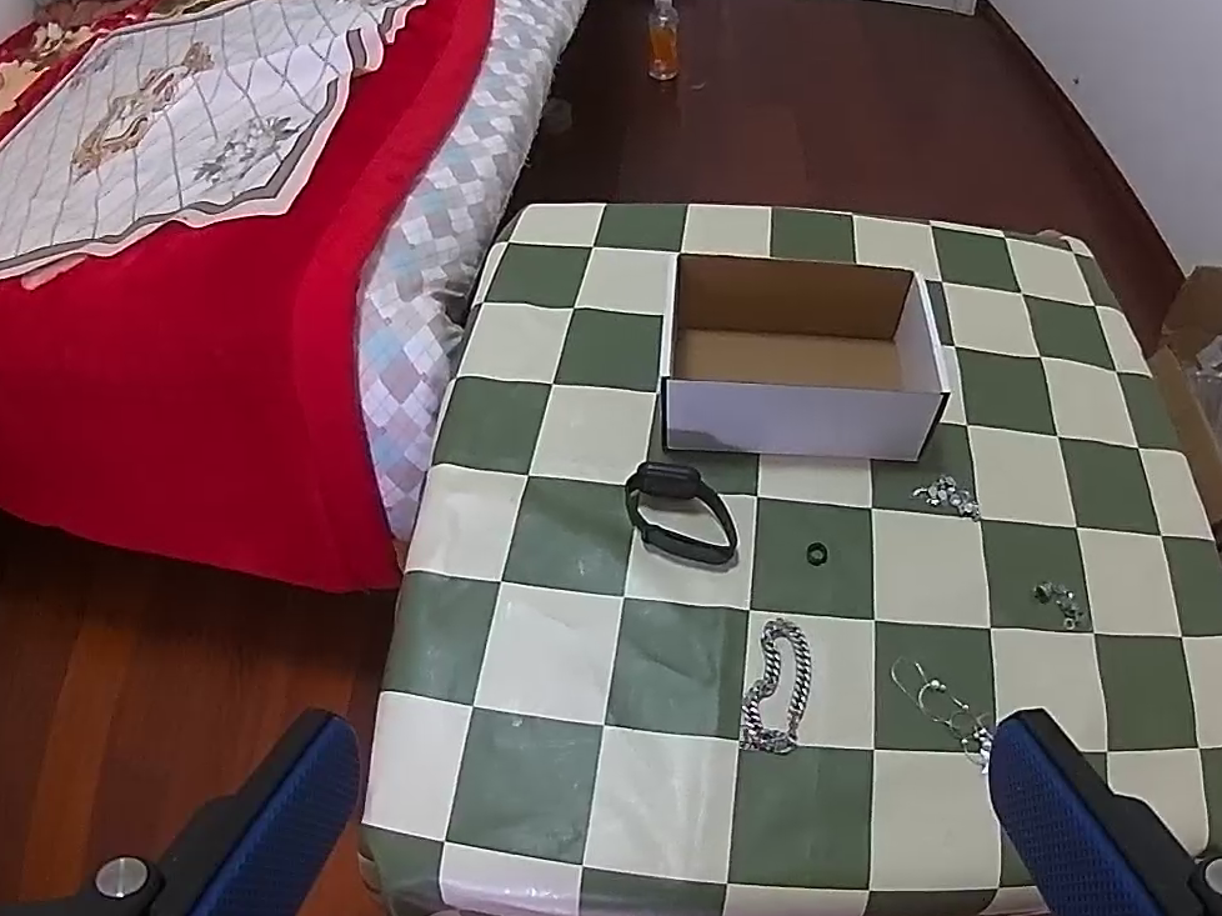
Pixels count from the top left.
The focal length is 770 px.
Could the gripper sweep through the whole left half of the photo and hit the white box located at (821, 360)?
no
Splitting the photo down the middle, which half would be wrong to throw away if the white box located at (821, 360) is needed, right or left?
right
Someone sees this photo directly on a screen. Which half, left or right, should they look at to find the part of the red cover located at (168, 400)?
left
